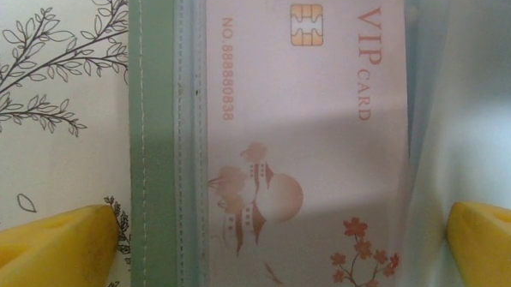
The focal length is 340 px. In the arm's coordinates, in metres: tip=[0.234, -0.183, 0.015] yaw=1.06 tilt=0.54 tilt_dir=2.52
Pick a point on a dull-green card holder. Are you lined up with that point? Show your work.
Dull-green card holder: at (159, 182)
Where the gripper would land: (282, 219)
Offset right in the picture ≈ -0.034 m
Offset up in the picture ≈ 0.012 m
Picture right, in the arm's axes = (cos(yaw), sin(yaw)) = (cos(1.06), sin(1.06)) = (0.489, 0.872)
Picture up, in the arm's axes = (-sin(yaw), cos(yaw)) = (-0.872, 0.489)
Move = offset right × picture right + offset up × picture up = -0.034 × (0.489, 0.872) + 0.012 × (-0.872, 0.489) = (-0.027, -0.024) m
New position = tip + move = (0.234, -0.183) + (-0.027, -0.024) = (0.207, -0.207) m
Length of the move = √((-0.027)² + (-0.024)²) = 0.036 m
Lined up (within 0.02 m)? 0.036 ≥ 0.02, so no
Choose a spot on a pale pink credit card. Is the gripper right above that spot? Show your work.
Pale pink credit card: at (306, 74)
Where the gripper would land: (282, 219)
Offset right in the picture ≈ 0.006 m
Offset up in the picture ≈ 0.040 m
Picture right, in the arm's axes = (cos(yaw), sin(yaw)) = (cos(1.06), sin(1.06)) = (0.489, 0.872)
Picture up, in the arm's axes = (-sin(yaw), cos(yaw)) = (-0.872, 0.489)
Move = offset right × picture right + offset up × picture up = 0.006 × (0.489, 0.872) + 0.040 × (-0.872, 0.489) = (-0.032, 0.025) m
New position = tip + move = (0.234, -0.183) + (-0.032, 0.025) = (0.202, -0.158) m
Length of the move = √((-0.032)² + 0.025²) = 0.041 m
Lined up (within 0.02 m)? 0.041 ≥ 0.02, so no
